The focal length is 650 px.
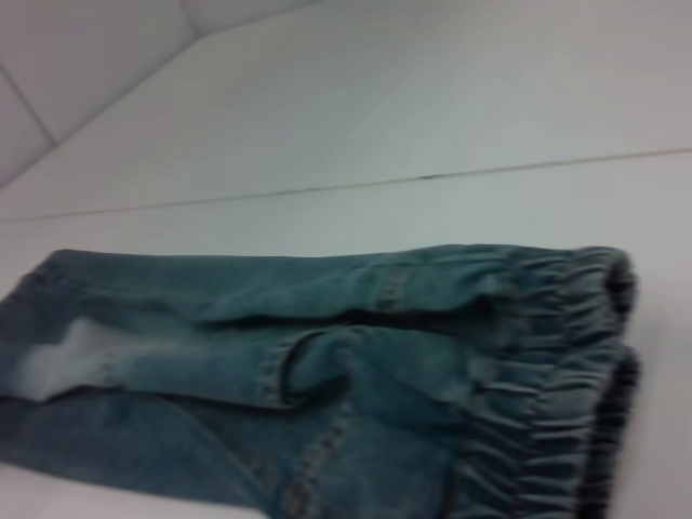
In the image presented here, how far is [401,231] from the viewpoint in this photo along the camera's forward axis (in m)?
0.438

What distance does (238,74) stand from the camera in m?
0.957

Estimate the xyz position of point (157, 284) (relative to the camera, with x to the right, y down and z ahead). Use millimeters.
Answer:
(-146, 17, 490)

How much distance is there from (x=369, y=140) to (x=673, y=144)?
0.260 meters

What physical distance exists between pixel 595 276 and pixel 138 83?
1.046 m

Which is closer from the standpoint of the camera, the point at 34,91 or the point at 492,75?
the point at 492,75

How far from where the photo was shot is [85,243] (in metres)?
0.642

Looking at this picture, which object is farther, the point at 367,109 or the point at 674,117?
the point at 367,109

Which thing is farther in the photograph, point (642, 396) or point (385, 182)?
point (385, 182)

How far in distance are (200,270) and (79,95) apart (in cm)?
69.2

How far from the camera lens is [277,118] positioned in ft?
2.394

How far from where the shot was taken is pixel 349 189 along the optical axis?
0.519 m

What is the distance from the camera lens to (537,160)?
1.460 ft

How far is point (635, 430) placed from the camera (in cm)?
25.6

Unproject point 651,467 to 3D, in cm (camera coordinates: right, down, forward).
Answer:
(10.9, 7.5, 24.1)

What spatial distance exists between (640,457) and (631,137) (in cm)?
24.4

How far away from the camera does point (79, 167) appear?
87.5cm
